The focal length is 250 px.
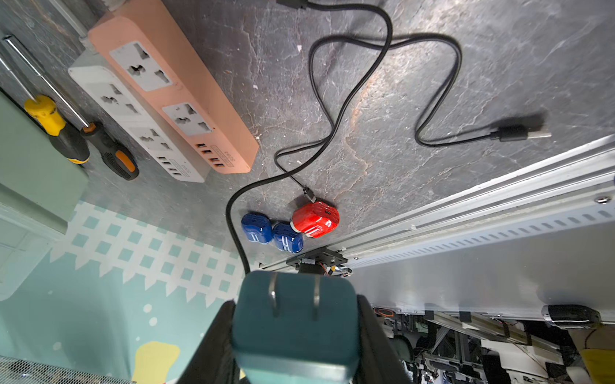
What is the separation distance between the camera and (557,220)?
28.6cm

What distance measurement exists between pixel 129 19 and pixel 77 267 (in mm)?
769

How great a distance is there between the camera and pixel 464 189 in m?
0.272

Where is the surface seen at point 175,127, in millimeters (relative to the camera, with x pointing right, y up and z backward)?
(-124, 57, -220)

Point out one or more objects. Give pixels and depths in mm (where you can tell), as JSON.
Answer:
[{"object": "pink power strip", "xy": [176, 83], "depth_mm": 175}, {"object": "red shaver", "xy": [315, 218], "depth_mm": 340}, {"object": "cable", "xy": [338, 113]}]

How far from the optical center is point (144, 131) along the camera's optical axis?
236 mm

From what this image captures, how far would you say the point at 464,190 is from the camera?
0.272 metres

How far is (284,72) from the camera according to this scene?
18.9 cm

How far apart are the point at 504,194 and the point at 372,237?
194 millimetres

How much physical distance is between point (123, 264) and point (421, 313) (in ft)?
3.226

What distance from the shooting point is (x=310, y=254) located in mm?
561

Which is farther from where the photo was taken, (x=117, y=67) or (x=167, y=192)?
(x=167, y=192)

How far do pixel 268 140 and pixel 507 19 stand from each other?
19.8 cm

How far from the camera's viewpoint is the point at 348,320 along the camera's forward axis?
8.6 cm

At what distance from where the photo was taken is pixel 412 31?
0.495 ft

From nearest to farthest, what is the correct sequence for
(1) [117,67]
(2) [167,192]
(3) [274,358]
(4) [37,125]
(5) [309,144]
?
(3) [274,358] → (1) [117,67] → (5) [309,144] → (4) [37,125] → (2) [167,192]

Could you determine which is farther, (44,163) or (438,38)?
(44,163)

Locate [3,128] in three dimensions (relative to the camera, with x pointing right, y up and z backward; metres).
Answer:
(-0.376, 0.072, -0.274)
